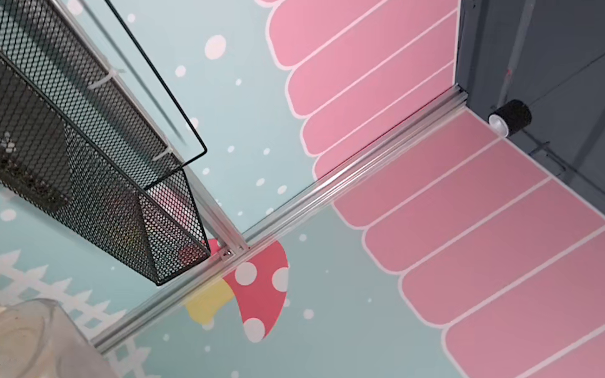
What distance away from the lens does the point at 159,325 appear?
0.830 meters

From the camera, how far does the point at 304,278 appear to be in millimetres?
819

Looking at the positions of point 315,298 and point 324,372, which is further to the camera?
point 315,298

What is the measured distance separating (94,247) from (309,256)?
0.409 m

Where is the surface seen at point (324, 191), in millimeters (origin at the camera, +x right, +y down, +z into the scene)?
(35, 7, 882)

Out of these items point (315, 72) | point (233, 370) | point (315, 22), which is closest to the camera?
point (315, 22)

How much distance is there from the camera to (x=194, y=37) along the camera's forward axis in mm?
531

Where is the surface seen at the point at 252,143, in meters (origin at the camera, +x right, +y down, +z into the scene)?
(-0.088, -0.071, 0.716)

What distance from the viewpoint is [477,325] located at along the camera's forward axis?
72.8 cm

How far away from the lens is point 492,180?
839 mm

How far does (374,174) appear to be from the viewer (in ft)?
2.944

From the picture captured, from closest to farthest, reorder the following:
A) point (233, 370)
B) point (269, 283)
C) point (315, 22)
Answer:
point (315, 22)
point (233, 370)
point (269, 283)

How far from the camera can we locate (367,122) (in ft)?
2.814

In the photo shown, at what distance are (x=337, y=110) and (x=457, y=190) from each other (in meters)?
0.256

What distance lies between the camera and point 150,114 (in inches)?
22.08

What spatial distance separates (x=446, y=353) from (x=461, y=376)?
0.116 feet

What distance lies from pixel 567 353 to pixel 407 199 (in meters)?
0.318

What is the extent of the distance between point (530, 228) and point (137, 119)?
2.117 feet

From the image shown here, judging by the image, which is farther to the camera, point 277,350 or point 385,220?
point 385,220

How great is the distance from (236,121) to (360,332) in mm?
399

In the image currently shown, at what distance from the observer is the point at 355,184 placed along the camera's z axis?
896mm

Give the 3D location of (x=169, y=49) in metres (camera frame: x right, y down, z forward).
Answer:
(-0.168, -0.164, 0.518)

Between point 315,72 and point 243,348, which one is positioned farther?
point 243,348
